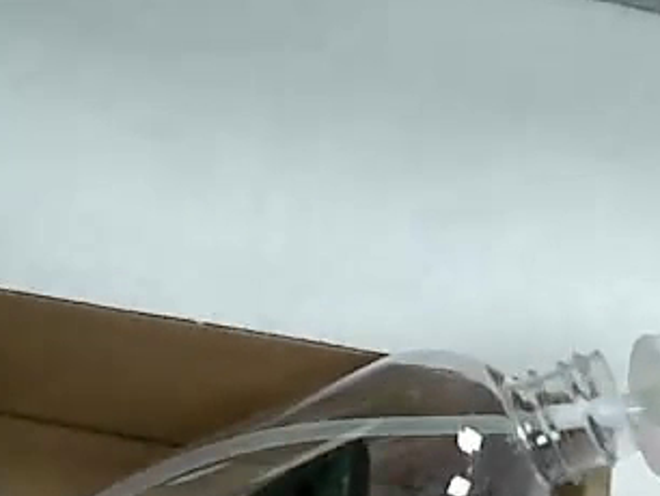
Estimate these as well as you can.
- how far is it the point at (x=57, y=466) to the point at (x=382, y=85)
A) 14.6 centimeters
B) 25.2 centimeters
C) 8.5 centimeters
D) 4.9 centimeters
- A
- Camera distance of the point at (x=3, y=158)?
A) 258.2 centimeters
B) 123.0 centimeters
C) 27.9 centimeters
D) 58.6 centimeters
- C
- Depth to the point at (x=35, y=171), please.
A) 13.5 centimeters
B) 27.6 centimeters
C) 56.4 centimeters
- B
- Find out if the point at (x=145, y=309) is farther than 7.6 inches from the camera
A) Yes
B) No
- A
